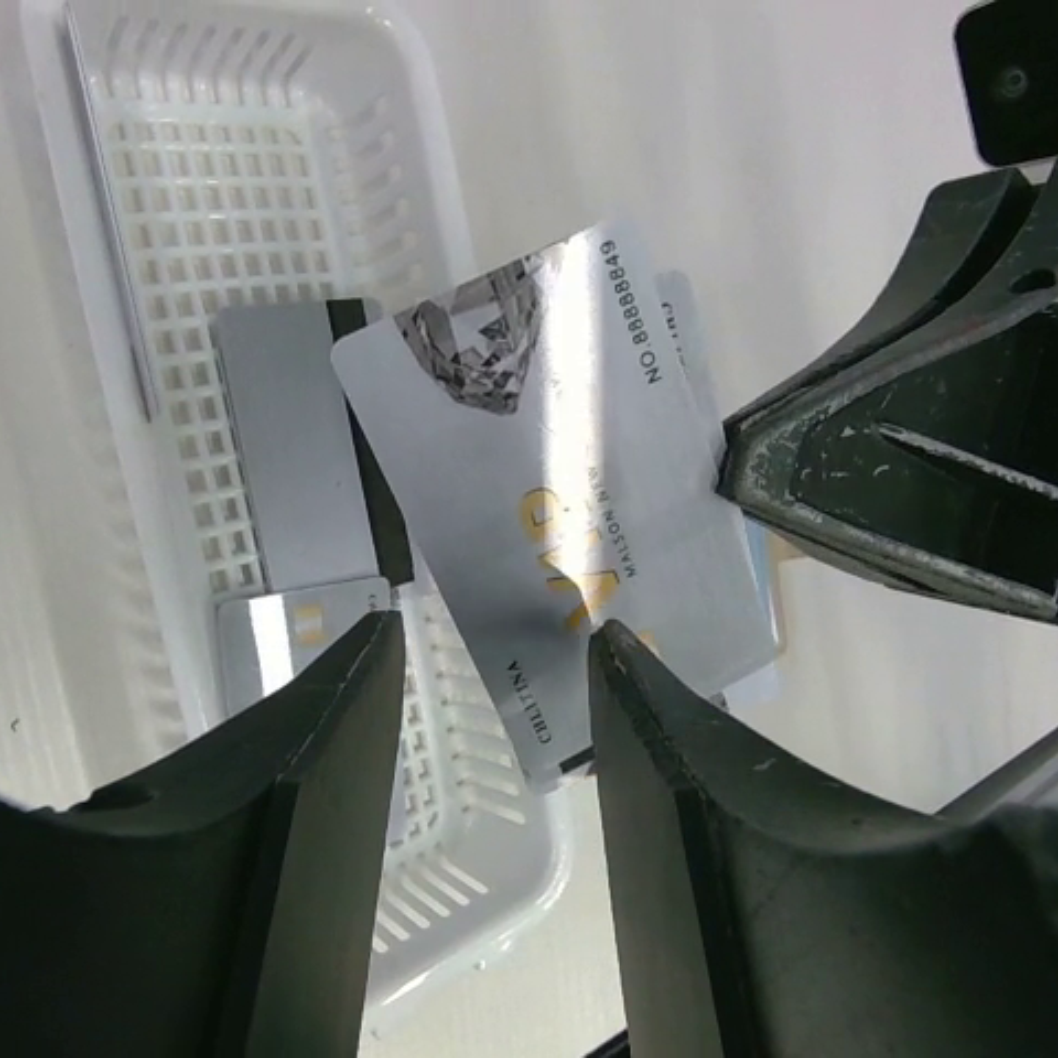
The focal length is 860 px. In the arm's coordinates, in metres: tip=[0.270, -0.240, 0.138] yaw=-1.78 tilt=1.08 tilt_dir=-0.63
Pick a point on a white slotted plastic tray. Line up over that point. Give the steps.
White slotted plastic tray: pixel (276, 166)
Where the gripper would land: (490, 641)
Gap right in the image ≈ 0.006 m (measured in the arm's xy plane; from this camera angle, the point appears left of the landing spot)
Gap up in the image ≈ 0.133 m
Image right, in the arm's axes = (cos(yaw), sin(yaw)) = (cos(-1.78), sin(-1.78)) = (-0.208, -0.978)
Image up, in the arm's axes = (-sin(yaw), cos(yaw)) = (0.978, -0.208)
Move = gap right × image right + gap up × image up = 0.006 × (-0.208, -0.978) + 0.133 × (0.978, -0.208) = (0.129, -0.034) m
Target = tip + move = (0.270, -0.240) + (0.129, -0.034) = (0.399, -0.274) m
Length of the move = √(0.129² + (-0.034)²) = 0.133 m
Already lined up (within 0.02 m)? 0.133 ≥ 0.02, so no
